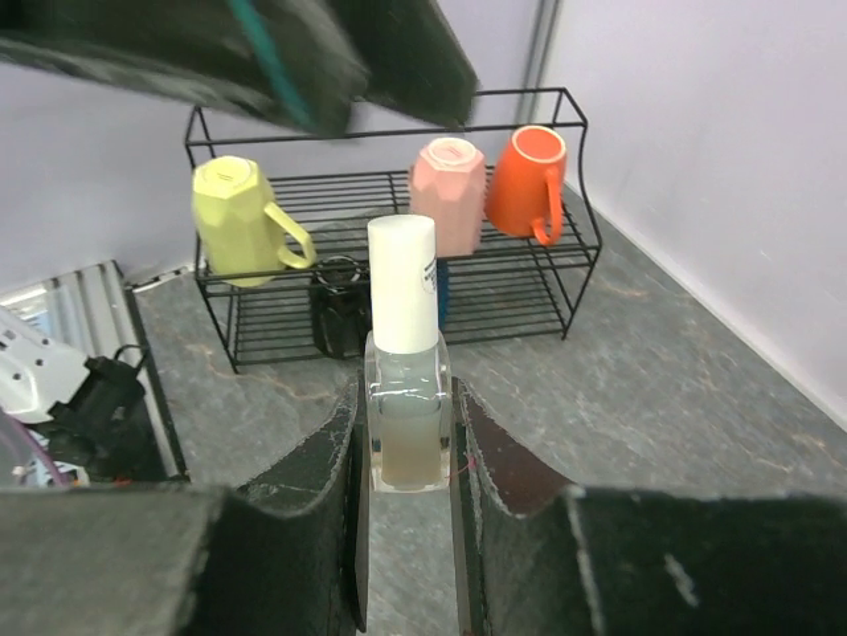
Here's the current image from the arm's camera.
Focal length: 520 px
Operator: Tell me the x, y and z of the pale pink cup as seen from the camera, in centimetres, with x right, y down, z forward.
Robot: [2.6, -14.2, 49.8]
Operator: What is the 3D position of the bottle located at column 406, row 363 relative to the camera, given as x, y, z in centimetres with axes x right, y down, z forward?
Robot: [-0.3, 1.1, 12.3]
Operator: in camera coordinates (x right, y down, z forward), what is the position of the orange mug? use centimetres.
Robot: [11.1, -13.5, 55.4]
